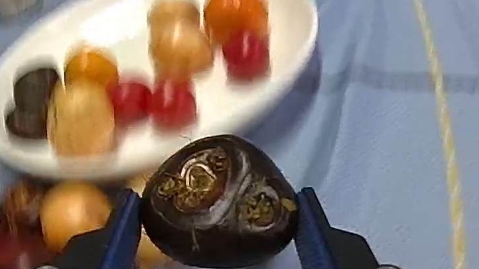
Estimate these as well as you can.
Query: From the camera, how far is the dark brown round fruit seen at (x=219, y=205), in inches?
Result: 4.4 in
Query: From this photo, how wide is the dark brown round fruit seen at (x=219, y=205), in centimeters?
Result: 4.2 cm
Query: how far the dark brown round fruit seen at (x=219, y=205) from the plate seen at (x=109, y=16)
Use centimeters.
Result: 31.0 cm
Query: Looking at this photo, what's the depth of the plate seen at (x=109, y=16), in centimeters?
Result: 38.2 cm
